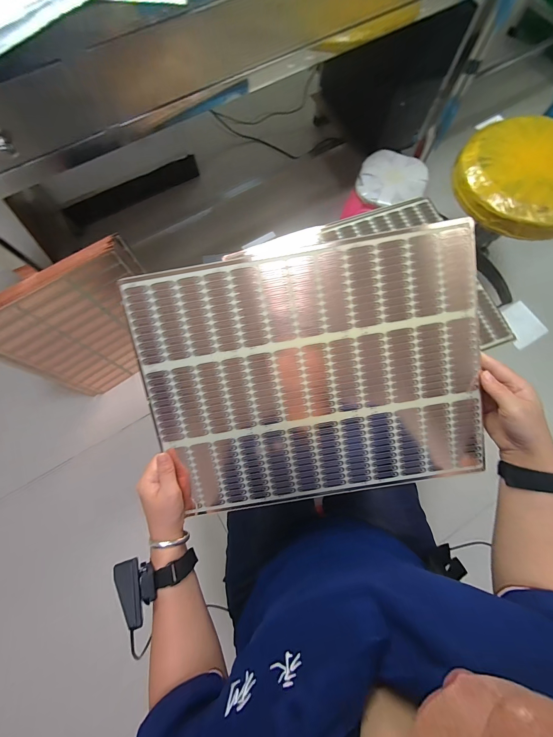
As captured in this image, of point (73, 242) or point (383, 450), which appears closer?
point (383, 450)

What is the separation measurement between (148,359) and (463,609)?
1.365 ft

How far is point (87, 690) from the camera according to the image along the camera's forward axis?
1.13 metres

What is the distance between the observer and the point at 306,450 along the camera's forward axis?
0.40 metres

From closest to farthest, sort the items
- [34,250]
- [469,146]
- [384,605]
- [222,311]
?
[384,605] < [222,311] < [469,146] < [34,250]

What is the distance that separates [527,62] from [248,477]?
2179 mm

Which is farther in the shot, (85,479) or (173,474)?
(85,479)

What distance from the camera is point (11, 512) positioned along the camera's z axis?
1008 mm

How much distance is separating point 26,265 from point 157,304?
15.92 inches

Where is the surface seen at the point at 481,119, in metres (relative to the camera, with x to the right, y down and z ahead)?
(1.188, -1.448, 1.614)

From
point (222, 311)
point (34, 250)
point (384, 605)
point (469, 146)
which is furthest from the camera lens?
point (34, 250)

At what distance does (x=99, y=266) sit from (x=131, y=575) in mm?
573

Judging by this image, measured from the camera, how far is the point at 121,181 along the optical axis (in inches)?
41.41

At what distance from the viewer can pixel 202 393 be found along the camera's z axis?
0.38 m

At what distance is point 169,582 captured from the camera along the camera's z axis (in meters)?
0.35

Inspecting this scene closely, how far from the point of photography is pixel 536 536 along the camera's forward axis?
13.17 inches

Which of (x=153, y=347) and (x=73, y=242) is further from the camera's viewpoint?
(x=73, y=242)

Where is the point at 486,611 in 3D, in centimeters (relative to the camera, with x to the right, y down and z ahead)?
(17.7, 20.5, 23.5)

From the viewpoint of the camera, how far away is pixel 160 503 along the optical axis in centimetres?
36.6

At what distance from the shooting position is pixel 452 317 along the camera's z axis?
1.195 feet

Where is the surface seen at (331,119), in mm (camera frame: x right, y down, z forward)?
(216, -979, 1091)

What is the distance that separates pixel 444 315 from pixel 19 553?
61.55 inches

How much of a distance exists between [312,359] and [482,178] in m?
0.62
